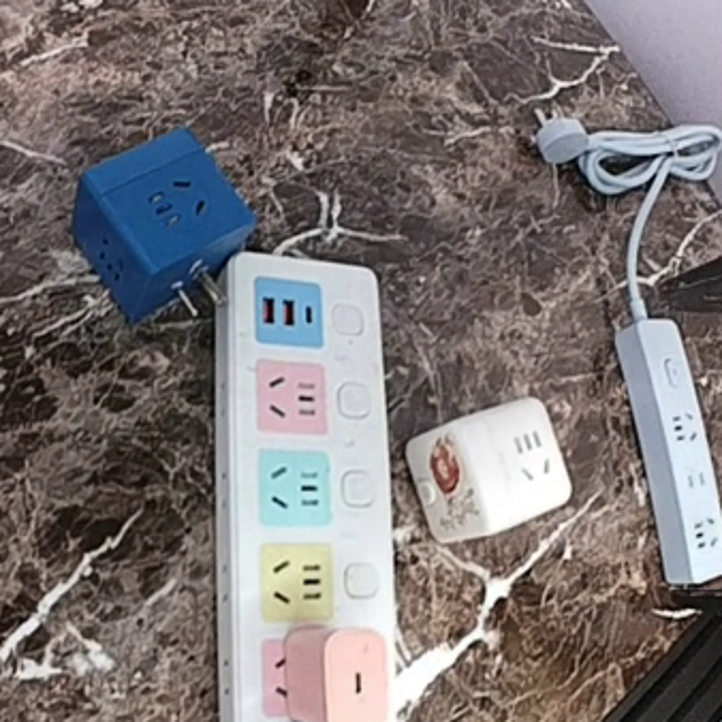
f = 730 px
Q1. If objects in the photo were listed from top to bottom, which of the blue plug at column 161, row 221 or the white cube adapter at column 490, row 471 would come later?
A1. the white cube adapter

Q2. Is it true that the white cube adapter at column 490, row 471 is anywhere but the left half of the image?
A2. yes

Q3. If you trim the photo inward from its left edge, which gets cut off first, the blue plug at column 161, row 221 or the white cube adapter at column 490, row 471?
A3. the blue plug

